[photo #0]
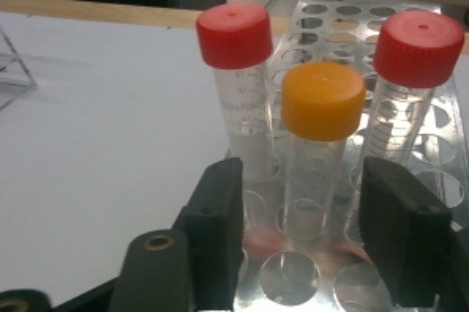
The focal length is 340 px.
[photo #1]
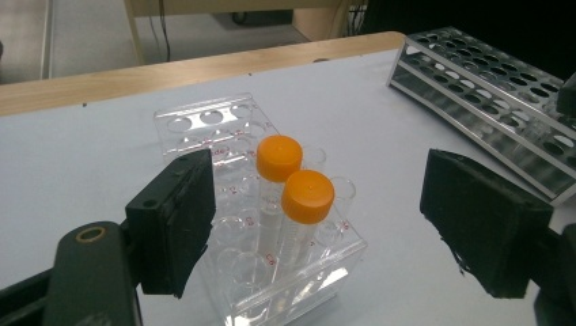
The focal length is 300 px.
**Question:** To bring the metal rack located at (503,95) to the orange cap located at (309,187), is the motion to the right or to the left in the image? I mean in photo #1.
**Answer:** left

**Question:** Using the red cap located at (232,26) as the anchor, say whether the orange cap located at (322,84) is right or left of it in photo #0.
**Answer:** right

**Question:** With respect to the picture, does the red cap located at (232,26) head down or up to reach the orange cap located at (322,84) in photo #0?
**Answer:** down

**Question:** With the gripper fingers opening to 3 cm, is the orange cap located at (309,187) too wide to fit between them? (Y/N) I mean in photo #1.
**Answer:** N

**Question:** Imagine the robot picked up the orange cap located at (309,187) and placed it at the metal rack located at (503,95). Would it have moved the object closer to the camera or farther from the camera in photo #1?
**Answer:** farther

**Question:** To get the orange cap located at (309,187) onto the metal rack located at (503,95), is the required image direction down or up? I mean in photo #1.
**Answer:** up

